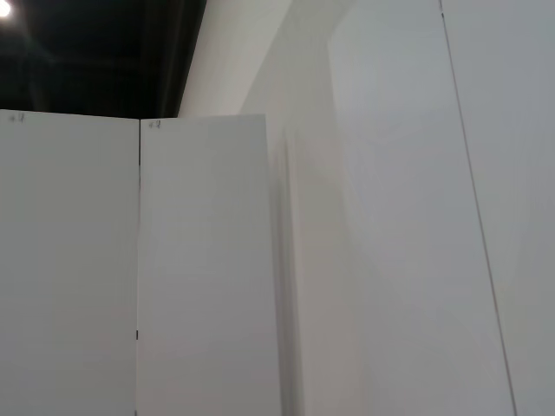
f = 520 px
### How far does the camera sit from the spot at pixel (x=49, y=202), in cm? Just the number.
144

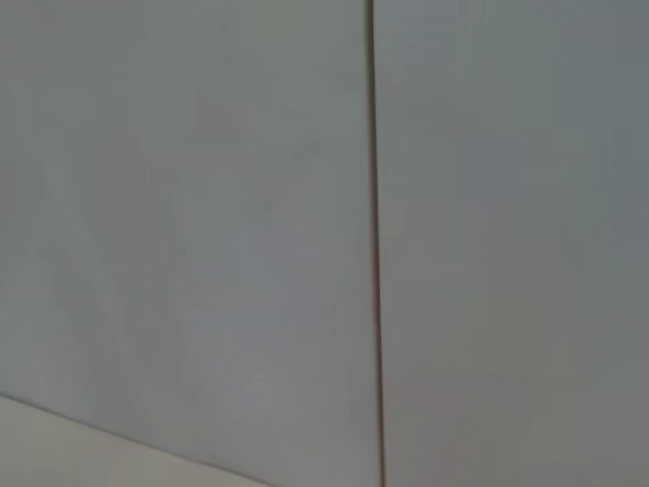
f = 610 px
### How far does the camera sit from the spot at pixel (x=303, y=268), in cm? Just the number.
33

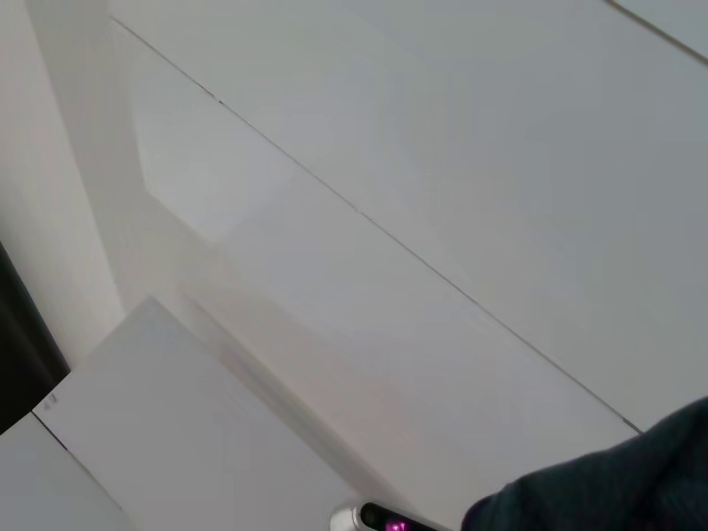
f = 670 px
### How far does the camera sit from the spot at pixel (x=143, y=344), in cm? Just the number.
155

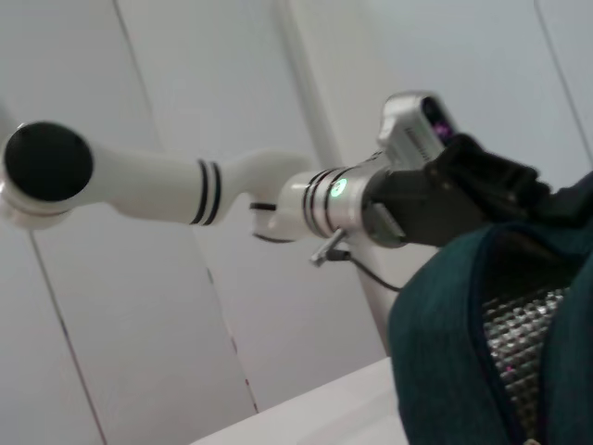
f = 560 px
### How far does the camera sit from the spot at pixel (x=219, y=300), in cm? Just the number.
151

